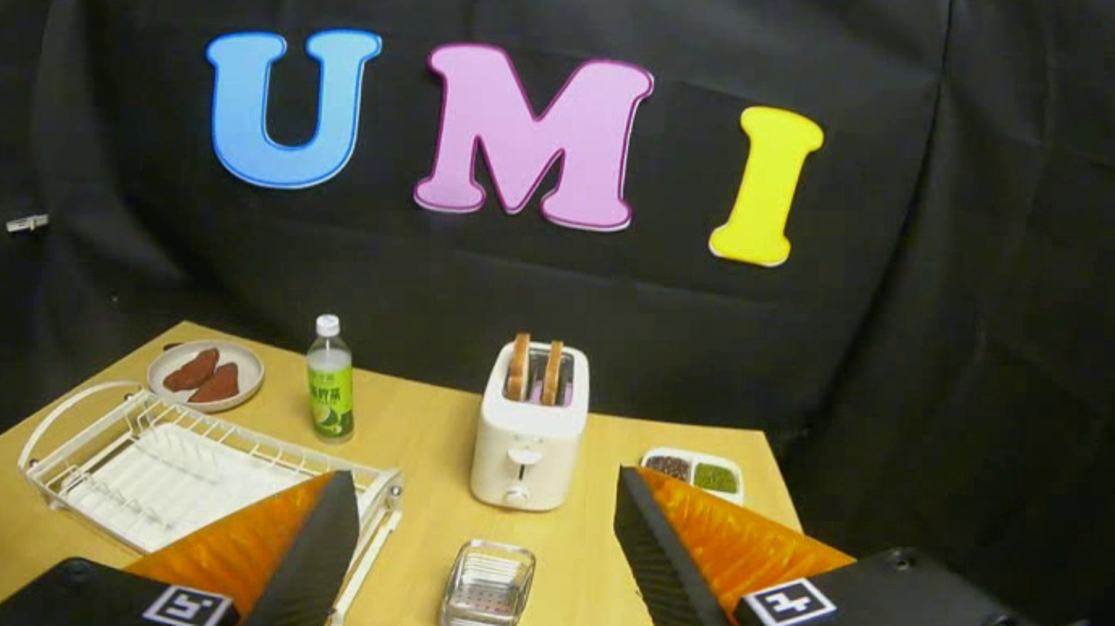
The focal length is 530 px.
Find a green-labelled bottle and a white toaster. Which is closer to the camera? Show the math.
Green-labelled bottle: at (327, 351), depth ~ 65.4 cm
White toaster: at (528, 437), depth ~ 54.8 cm
Compare the depths: 54.8 < 65.4
Closer to the camera: white toaster
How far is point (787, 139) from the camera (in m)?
0.751
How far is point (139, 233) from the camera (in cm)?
96.1
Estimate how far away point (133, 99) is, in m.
0.850
